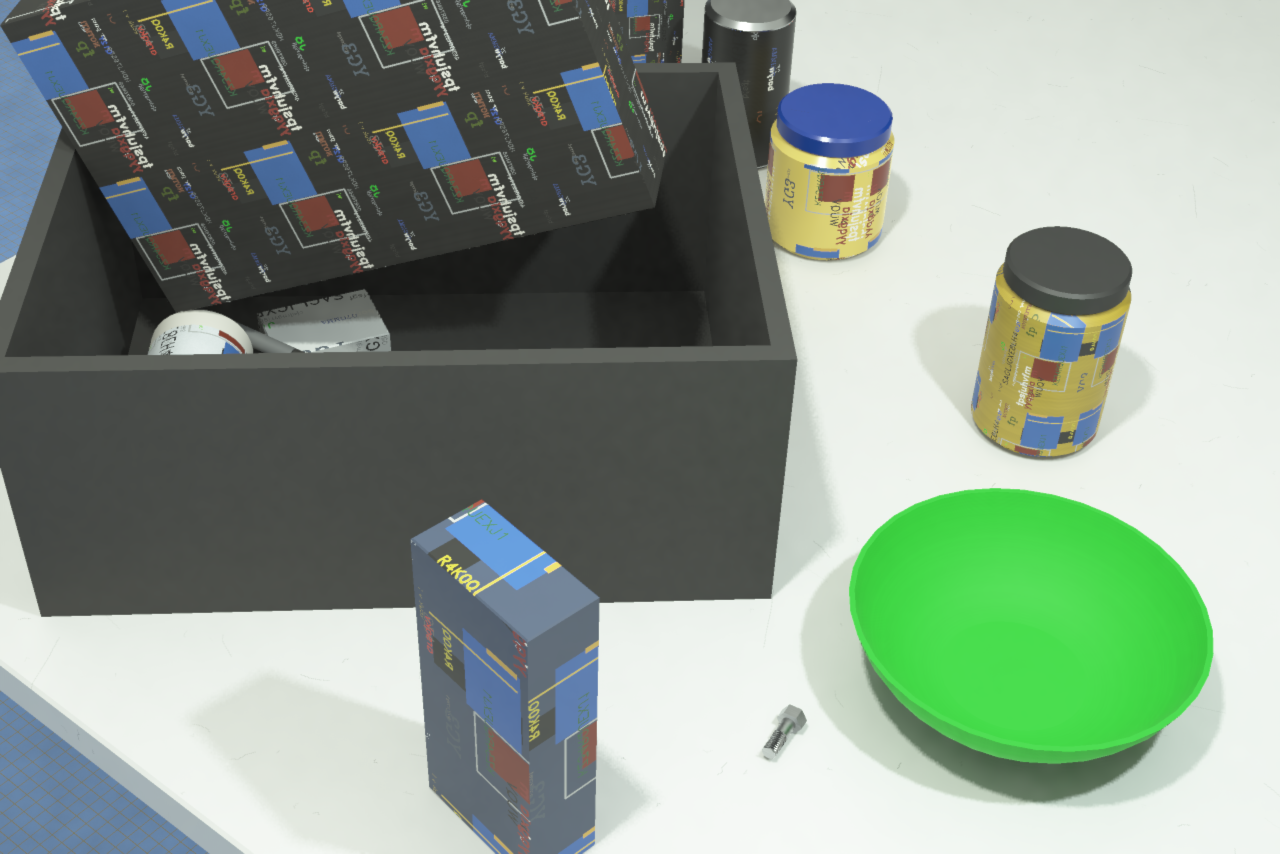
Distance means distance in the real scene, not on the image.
[request] How far would I have to move to get from the point at (1005, 243) to the point at (613, 423) in a straight line? Roughly is fine.
[reply] 48cm
[request] Estimate the distance between the camera and the bowl near (1030, 624). Roughly is fine.
[reply] 98cm
[request] Find the distance between the jar near (1051, 340) and the camera. Roughly is fine.
[reply] 103cm
[request] Which is at less depth: the point at (838, 582) or the point at (811, 236)?
[reply] the point at (838, 582)
[request] Of the point at (613, 423) and the point at (1005, 243), which one is farther from the camera?
[reply] the point at (1005, 243)
[request] How much distance separates the camera from the bolt near (786, 726)? Roughly is fine.
[reply] 91cm
[request] Which one is more in the foreground, the point at (5, 49) or the point at (494, 752)?
[reply] the point at (494, 752)
